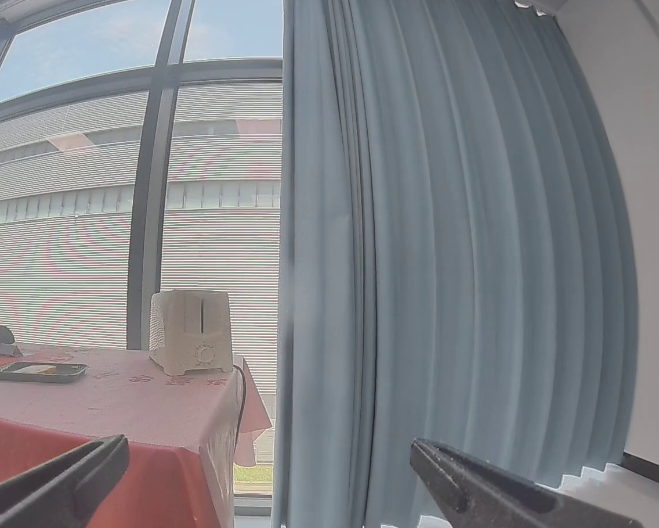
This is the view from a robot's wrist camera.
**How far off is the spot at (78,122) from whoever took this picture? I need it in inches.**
Roughly 44.6 inches.

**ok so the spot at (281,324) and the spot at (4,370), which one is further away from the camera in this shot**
That would be the spot at (281,324).

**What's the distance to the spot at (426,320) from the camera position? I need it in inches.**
I'd say 41.3 inches.

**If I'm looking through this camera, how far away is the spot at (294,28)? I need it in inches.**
Close to 45.4 inches.

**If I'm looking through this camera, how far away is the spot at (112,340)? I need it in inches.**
I'd say 40.5 inches.

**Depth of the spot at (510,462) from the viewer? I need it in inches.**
41.2 inches.

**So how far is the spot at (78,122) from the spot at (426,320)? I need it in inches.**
About 71.9 inches.

